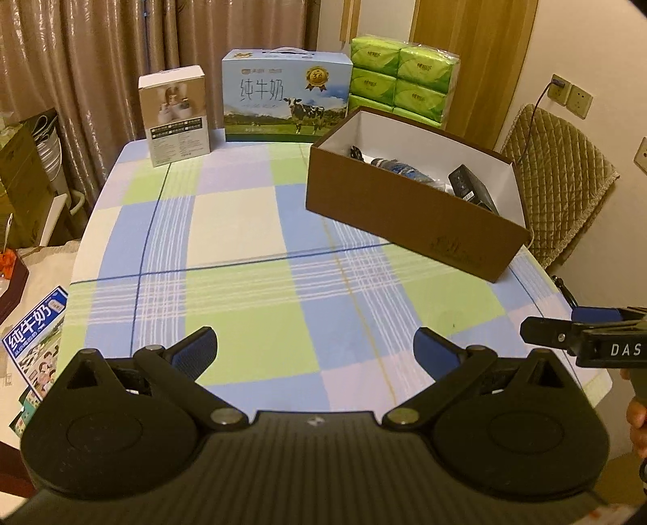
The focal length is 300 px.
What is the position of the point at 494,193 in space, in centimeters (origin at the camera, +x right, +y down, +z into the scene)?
(37.9, -13.4, 54.9)

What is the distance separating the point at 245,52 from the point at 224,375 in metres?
0.634

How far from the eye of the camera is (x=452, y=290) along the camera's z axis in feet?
1.338

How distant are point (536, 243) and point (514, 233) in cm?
63.5

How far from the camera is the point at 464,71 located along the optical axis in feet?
2.337

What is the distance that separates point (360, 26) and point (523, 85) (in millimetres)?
626

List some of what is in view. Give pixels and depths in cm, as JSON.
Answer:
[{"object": "blue milk case", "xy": [285, 103], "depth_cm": 58.6}, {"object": "small white carton", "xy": [177, 115], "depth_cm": 50.3}, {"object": "small black box", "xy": [471, 187], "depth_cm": 47.4}, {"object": "brown cardboard box", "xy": [409, 213], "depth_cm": 41.4}]

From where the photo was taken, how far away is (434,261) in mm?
447

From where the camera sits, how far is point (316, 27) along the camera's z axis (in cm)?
117.6

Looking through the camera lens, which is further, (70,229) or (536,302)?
(70,229)

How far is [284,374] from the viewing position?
30.8 cm

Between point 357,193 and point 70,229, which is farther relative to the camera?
point 70,229

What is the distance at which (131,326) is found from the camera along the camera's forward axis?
322mm

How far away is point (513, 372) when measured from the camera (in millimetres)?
75

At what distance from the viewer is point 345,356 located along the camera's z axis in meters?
0.329

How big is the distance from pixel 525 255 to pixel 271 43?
1.427m

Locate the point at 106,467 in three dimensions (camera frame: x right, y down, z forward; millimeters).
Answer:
(-40, 40, 36)

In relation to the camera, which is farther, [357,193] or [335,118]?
[335,118]
